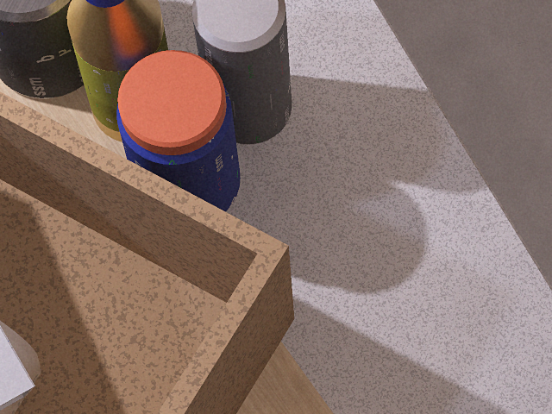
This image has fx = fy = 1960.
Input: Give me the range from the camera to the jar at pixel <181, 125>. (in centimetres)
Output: Around 109 centimeters.
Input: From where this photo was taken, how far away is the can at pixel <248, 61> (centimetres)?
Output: Around 111 centimeters.
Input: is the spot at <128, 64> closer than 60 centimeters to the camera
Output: No.
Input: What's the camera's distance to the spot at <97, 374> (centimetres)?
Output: Around 116 centimeters.
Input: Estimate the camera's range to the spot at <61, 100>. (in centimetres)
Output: Around 123 centimeters.
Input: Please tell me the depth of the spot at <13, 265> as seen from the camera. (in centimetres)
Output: Around 119 centimeters.
